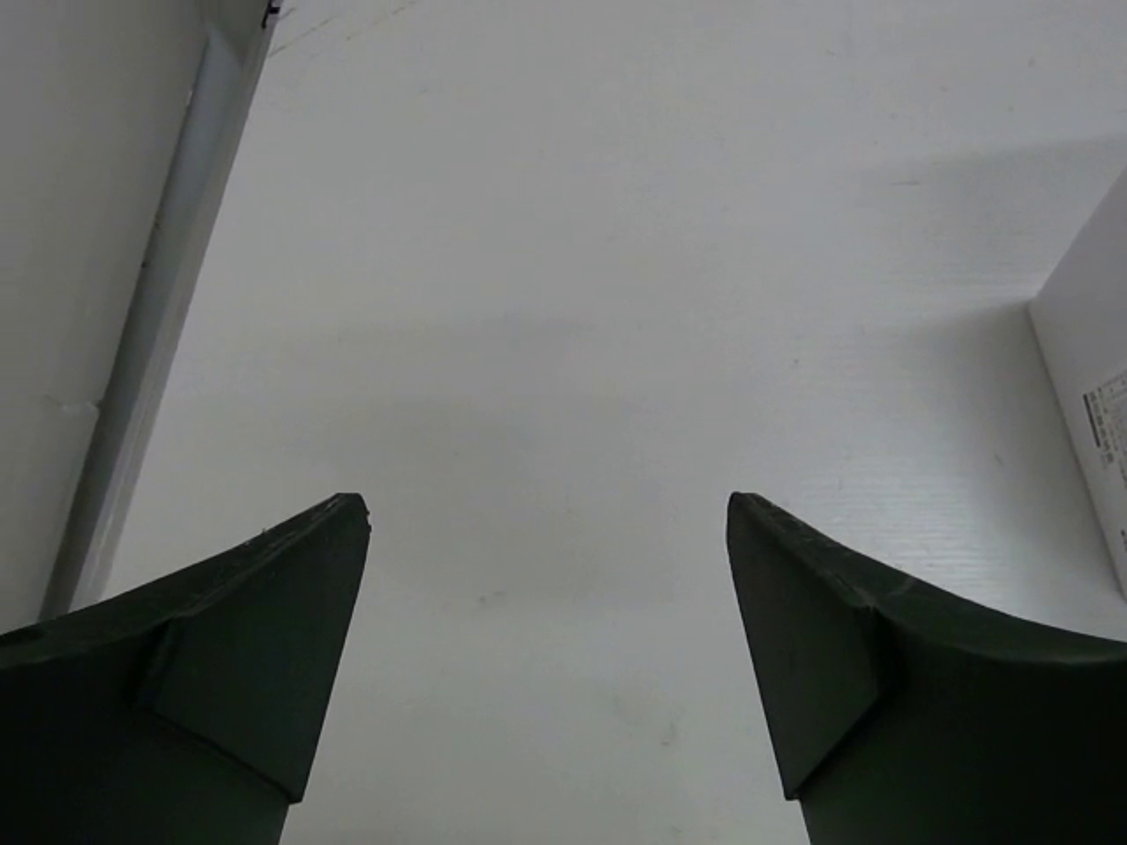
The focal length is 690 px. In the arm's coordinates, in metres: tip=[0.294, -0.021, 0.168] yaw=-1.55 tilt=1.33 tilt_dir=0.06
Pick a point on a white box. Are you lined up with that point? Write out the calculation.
White box: at (1078, 308)
Going straight down, the gripper lands at: (624, 624)
Offset right in the picture ≈ 0.188 m
Offset up in the picture ≈ 0.106 m
Picture right, in the arm's axes = (cos(yaw), sin(yaw)) = (cos(-1.55), sin(-1.55)) = (0.021, -1.000)
Picture up, in the arm's axes = (-sin(yaw), cos(yaw)) = (1.000, 0.021)
Move = offset right * picture right + offset up * picture up = 0.188 * (0.021, -1.000) + 0.106 * (1.000, 0.021) = (0.110, -0.186) m
Target = tip + move = (0.294, -0.021) + (0.110, -0.186) = (0.404, -0.207) m
Length of the move = sqrt(0.110^2 + (-0.186)^2) = 0.216 m
Lined up (within 0.02 m)? 0.216 >= 0.02, so no
